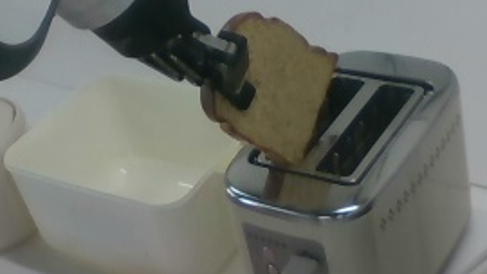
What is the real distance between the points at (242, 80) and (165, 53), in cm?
7.4
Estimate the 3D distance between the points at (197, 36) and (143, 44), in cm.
4.6
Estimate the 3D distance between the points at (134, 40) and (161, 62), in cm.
7.4
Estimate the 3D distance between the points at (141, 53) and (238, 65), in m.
0.080
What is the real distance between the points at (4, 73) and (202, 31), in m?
0.195
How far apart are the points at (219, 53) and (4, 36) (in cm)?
21.3
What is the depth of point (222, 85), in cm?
89.7
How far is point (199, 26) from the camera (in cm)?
84.2
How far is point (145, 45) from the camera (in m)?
0.826
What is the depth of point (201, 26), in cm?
84.2
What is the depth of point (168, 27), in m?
0.824
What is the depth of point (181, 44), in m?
0.846
